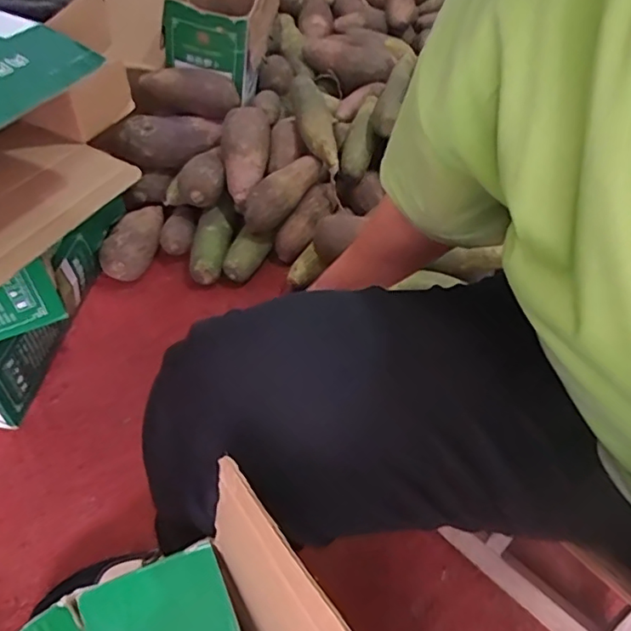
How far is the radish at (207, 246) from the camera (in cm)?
86.5
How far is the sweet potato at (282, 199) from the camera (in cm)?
85.5
